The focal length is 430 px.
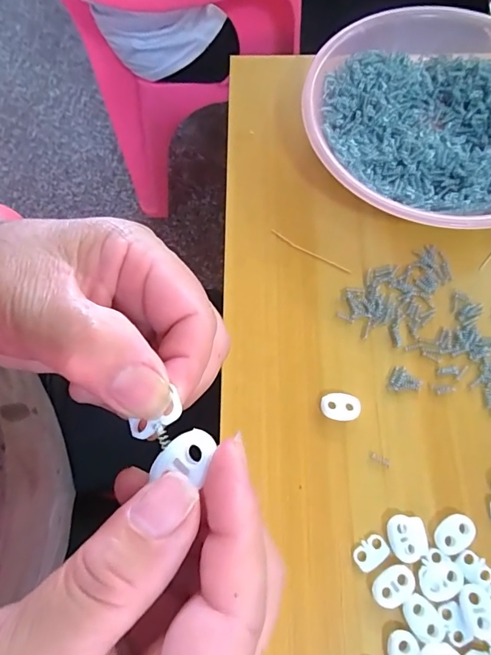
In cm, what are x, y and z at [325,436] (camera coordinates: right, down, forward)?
(4.6, 6.3, 24.5)

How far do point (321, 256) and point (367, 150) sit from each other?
83 mm

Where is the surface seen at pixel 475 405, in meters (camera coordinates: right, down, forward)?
(0.136, 0.046, 0.250)

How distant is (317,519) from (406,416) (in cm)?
7.8

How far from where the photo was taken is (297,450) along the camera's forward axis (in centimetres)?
24.3

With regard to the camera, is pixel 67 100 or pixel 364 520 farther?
pixel 67 100

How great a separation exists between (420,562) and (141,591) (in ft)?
0.57

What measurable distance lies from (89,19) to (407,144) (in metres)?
0.57

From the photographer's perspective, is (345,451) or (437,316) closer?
(345,451)

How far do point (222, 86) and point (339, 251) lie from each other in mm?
488

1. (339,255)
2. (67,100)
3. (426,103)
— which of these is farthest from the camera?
(67,100)

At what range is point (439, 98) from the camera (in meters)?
0.32

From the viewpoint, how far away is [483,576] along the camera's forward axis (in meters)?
0.22

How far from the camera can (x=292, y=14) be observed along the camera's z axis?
1.725 ft

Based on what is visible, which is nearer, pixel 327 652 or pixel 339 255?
pixel 327 652

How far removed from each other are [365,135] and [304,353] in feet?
0.54

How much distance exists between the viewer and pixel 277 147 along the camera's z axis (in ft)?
1.06

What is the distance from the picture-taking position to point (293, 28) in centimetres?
55.6

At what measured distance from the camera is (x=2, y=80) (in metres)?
1.16

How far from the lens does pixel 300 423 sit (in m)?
0.25

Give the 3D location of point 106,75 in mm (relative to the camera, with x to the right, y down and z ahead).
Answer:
(-229, -417, 715)

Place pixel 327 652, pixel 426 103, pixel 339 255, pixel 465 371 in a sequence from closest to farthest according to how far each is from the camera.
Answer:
1. pixel 327 652
2. pixel 465 371
3. pixel 339 255
4. pixel 426 103

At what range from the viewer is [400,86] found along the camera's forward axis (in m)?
0.31
